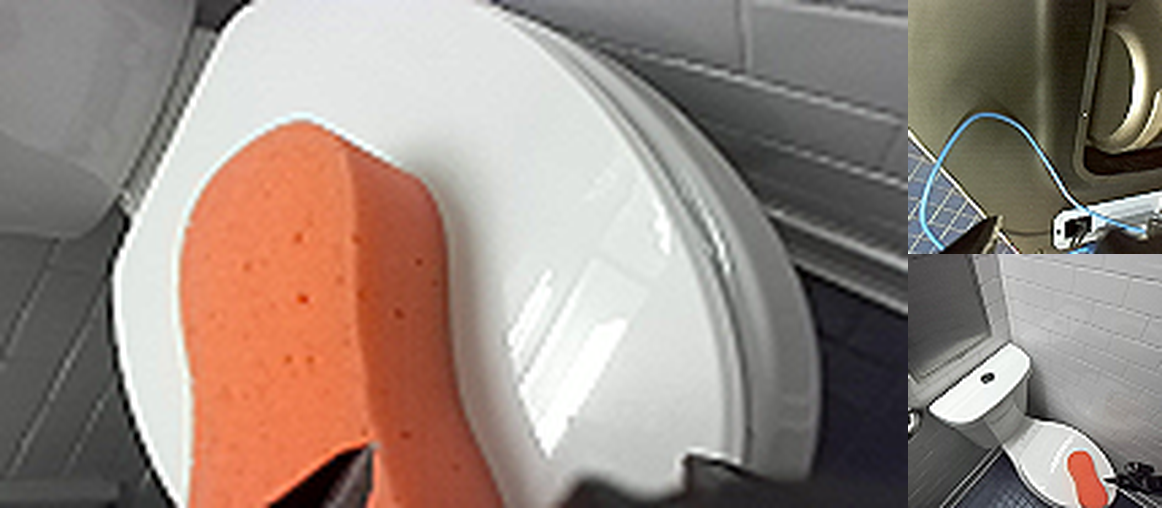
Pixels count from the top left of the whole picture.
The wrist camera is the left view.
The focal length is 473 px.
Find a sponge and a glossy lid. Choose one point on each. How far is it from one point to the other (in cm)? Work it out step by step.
Sponge: pixel (310, 338), depth ≈ 17.0 cm
Glossy lid: pixel (569, 203), depth ≈ 19.3 cm
Gap in the image plane ≈ 11.2 cm
Depth gap = 19.3 − 17.0 = 2.3 cm
Total distance = √(gap in the image plane² + depth gap²) = √(11.2² + 2.3²) = 11.4 cm
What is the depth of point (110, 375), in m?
0.80
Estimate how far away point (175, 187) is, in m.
0.39
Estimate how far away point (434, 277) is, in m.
0.21
